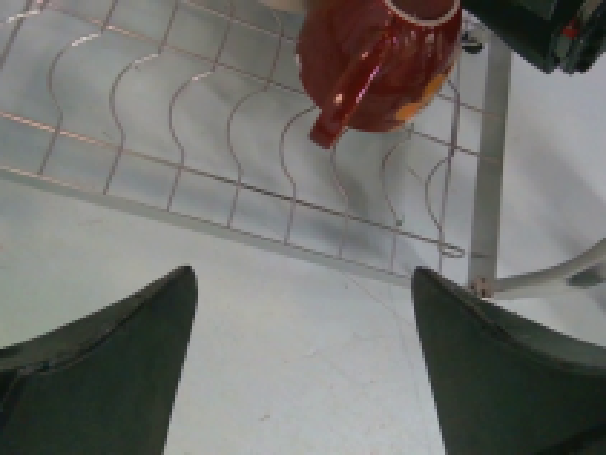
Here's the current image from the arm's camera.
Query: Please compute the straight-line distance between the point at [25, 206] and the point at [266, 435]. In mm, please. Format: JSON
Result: {"answer_mm": 228}
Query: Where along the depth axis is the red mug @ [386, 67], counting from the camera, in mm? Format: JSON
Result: {"answer_mm": 239}
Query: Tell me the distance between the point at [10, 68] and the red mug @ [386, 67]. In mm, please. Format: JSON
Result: {"answer_mm": 267}
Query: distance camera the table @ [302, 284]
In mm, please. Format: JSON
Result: {"answer_mm": 312}
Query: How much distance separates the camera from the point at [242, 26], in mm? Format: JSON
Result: {"answer_mm": 349}
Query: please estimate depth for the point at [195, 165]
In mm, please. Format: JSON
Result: {"answer_mm": 312}
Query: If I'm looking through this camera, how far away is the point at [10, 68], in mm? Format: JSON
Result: {"answer_mm": 293}
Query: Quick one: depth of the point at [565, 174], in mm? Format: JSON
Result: {"answer_mm": 405}
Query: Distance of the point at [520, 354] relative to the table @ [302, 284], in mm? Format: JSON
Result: {"answer_mm": 243}
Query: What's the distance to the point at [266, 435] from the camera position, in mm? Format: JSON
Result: {"answer_mm": 282}
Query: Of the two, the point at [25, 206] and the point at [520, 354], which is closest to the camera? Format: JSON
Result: {"answer": "point at [520, 354]"}
